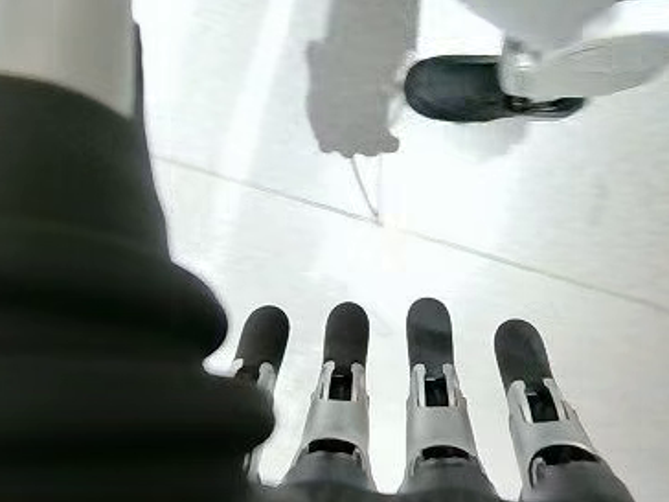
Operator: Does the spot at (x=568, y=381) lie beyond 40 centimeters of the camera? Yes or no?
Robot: Yes
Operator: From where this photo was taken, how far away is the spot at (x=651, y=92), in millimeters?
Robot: 588 millimeters
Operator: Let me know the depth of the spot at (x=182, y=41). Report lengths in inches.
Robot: 23.1 inches
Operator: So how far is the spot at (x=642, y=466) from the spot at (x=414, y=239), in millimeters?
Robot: 366 millimeters
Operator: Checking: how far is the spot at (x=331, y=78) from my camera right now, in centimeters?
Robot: 59.0 centimeters
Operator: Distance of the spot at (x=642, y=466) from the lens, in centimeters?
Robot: 66.6 centimeters
